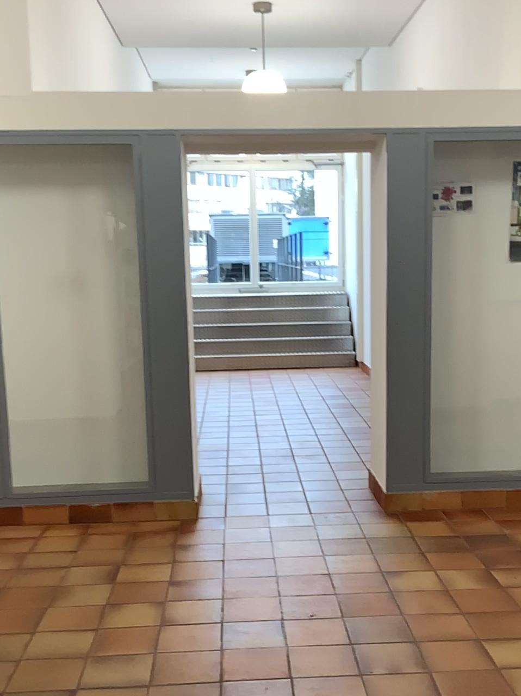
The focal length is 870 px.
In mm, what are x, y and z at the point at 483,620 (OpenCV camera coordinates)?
(914, 1112, 3481)

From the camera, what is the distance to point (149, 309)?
492 cm

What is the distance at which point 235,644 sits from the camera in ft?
11.0

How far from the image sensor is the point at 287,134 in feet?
16.2

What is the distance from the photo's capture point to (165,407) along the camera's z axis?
498 centimetres

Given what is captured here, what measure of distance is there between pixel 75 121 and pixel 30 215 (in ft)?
1.95

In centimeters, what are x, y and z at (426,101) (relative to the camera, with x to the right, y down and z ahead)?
(94, -139, 491)

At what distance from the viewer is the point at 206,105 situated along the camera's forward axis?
4813 mm

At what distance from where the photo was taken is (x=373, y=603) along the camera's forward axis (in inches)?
145

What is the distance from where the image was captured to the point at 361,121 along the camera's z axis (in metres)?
4.86

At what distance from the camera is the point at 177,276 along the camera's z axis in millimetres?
4911

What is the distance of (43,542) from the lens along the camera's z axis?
4.60m

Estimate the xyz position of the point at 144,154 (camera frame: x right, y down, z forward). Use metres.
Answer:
(-0.63, -1.06, 4.85)

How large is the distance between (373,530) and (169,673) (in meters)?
1.82

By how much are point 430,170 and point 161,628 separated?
292 cm
